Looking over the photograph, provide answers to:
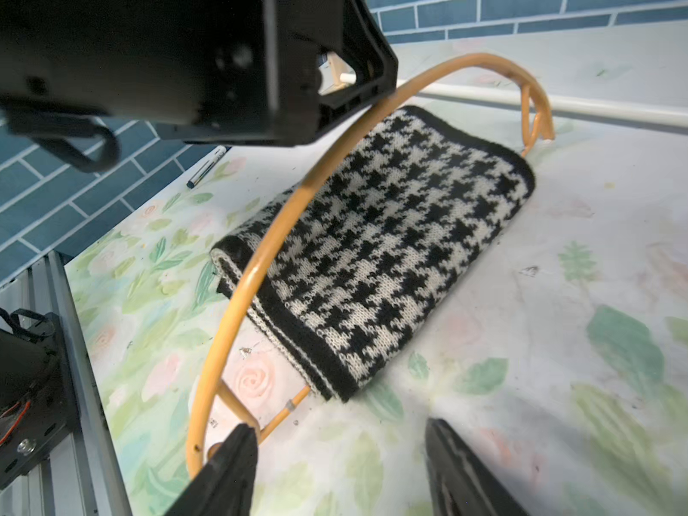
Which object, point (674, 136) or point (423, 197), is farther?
point (674, 136)

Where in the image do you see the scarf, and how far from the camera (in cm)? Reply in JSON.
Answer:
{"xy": [385, 250], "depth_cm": 19.9}

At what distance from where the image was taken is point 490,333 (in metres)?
0.204

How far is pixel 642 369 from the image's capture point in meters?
0.169

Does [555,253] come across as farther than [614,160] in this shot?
No

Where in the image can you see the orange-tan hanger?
(273,250)

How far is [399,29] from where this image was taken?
2.015ft

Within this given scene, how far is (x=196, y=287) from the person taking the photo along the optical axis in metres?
0.328

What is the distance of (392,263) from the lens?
19.3 centimetres

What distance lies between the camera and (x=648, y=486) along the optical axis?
14.0cm

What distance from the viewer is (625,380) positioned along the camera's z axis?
168 mm

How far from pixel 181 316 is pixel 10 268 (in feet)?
1.425

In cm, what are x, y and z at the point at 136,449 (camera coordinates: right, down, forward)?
(-17.1, 14.7, 22.6)

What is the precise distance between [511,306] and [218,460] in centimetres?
20.7

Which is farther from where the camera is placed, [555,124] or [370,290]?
[555,124]

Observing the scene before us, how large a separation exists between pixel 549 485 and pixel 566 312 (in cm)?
10.0

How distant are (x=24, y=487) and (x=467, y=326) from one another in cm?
38.6

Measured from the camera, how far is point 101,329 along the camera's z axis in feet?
1.095

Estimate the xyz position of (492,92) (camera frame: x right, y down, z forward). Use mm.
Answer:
(185, -192, 376)
